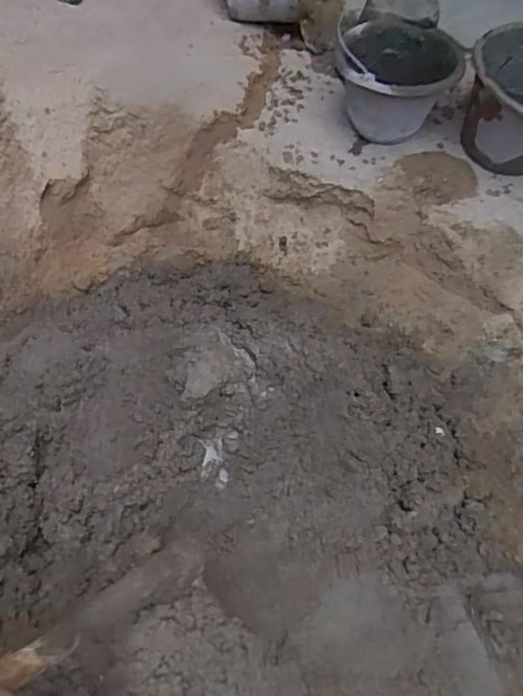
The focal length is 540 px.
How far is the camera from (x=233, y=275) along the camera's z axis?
3.961 feet

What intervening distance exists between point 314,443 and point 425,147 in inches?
28.34

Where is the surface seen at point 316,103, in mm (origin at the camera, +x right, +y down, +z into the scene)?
(124, -554, 1236)

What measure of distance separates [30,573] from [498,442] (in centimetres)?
85.1

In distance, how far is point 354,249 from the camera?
1240mm

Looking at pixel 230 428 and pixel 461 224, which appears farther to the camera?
pixel 461 224

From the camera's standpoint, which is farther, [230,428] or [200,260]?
[200,260]

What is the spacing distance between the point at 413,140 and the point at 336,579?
0.913 m

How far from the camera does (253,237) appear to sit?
1.264 metres

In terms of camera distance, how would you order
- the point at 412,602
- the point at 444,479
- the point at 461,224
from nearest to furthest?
the point at 412,602 < the point at 444,479 < the point at 461,224

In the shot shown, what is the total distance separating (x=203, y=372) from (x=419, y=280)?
58.6cm

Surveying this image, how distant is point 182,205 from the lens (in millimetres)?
1218

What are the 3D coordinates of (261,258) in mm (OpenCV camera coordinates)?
(-1, -206, 1249)

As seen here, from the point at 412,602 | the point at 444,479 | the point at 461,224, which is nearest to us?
the point at 412,602

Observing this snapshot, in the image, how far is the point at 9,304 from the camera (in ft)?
3.839

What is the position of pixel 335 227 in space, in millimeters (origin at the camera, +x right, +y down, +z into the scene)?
(165, -270, 1228)

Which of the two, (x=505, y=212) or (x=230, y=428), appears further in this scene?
(x=505, y=212)

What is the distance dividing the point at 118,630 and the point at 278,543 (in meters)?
0.288

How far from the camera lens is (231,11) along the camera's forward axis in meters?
1.340

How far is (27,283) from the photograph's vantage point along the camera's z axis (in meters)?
1.198

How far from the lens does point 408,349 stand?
1149mm

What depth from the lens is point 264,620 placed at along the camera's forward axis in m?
0.841

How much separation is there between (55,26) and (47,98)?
17.0 centimetres
